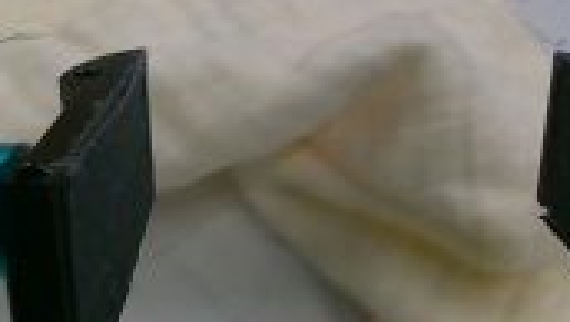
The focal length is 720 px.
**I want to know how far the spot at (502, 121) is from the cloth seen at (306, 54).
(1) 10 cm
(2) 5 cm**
2

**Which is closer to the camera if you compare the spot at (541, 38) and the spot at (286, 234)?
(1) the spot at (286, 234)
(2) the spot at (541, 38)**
1

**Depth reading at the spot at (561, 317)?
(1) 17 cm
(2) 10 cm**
1

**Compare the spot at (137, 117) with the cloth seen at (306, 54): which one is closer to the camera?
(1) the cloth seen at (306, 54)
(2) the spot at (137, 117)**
2

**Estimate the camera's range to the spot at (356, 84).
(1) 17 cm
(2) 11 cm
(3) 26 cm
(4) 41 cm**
1

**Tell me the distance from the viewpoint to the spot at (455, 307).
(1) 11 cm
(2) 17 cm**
2

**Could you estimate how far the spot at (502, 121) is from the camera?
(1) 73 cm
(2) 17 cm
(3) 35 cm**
2

